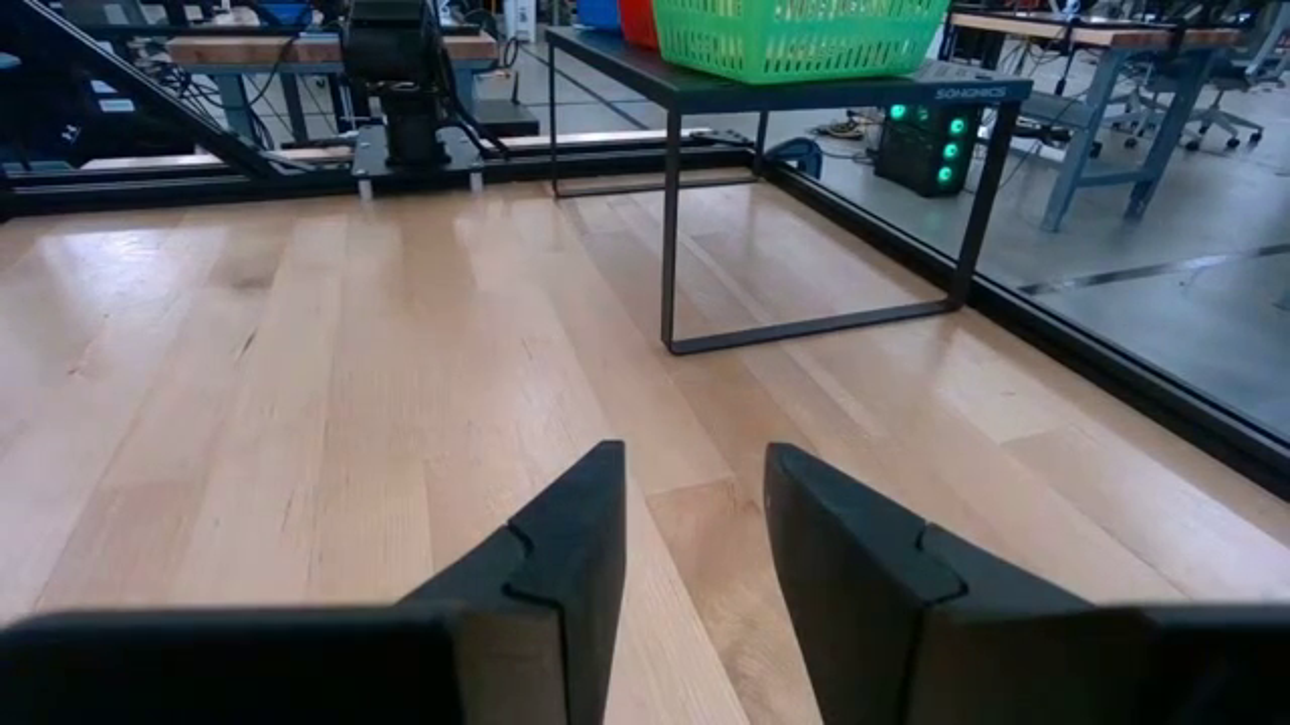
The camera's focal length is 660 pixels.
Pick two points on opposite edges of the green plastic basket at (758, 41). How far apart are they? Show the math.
Real size ≈ 15.6 cm
Edges: (660, 42), (930, 42)
Size in the image = 930 − 660 = 270 px
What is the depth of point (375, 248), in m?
0.533
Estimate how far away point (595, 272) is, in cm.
50.5
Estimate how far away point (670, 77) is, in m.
0.355
